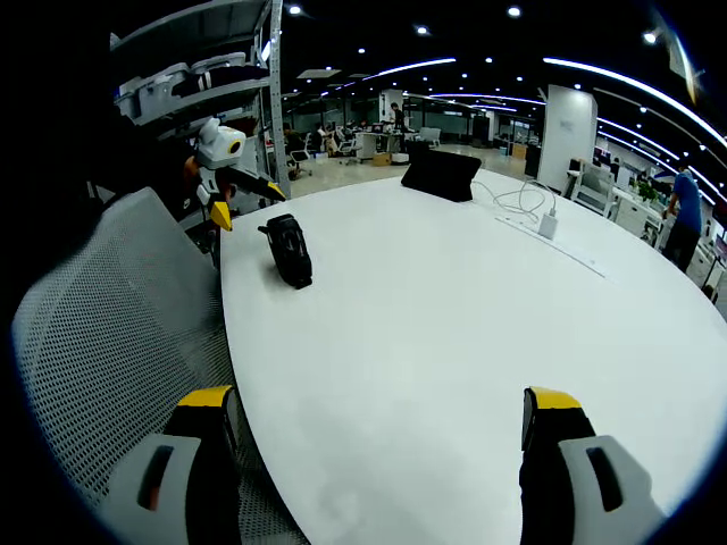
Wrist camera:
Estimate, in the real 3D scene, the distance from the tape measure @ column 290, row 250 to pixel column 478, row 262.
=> 28.6 cm
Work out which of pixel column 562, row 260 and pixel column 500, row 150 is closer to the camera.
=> pixel column 562, row 260
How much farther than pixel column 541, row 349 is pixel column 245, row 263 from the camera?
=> 16.8 cm
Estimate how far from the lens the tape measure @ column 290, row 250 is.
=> 30.6 cm
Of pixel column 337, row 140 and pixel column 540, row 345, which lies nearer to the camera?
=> pixel column 540, row 345
